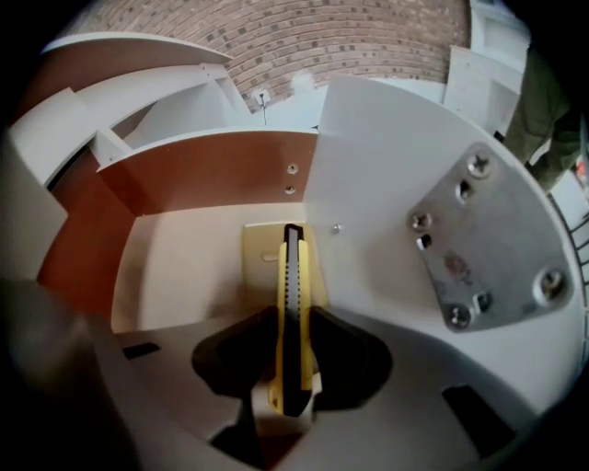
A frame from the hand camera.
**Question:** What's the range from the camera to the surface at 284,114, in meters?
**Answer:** 0.843 m

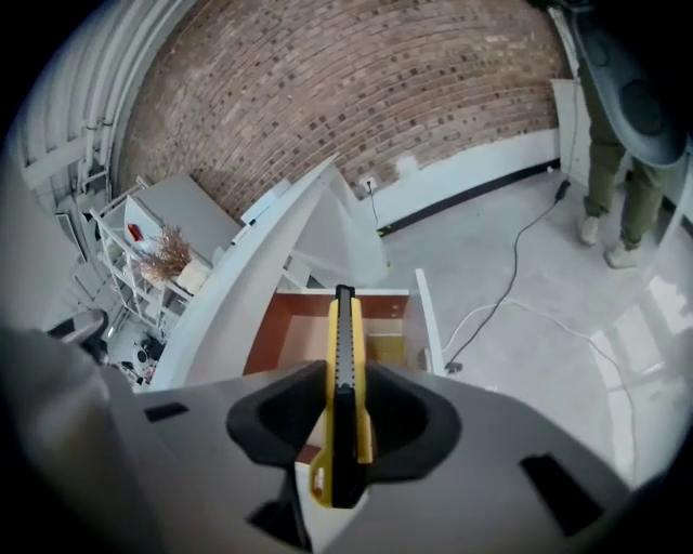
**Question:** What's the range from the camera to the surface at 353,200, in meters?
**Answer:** 0.935 m

